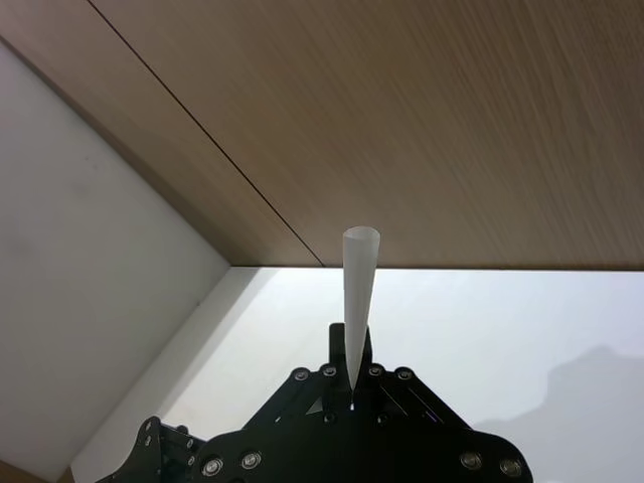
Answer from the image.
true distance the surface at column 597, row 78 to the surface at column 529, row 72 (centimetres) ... 4.1
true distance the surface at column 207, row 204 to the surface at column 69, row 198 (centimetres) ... 26.9
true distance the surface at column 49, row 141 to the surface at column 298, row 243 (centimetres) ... 51.6
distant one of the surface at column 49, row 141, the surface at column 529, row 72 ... surface at column 49, row 141
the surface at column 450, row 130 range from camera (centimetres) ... 34.5
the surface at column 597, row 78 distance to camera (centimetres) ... 25.4
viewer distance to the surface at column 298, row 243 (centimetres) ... 68.1
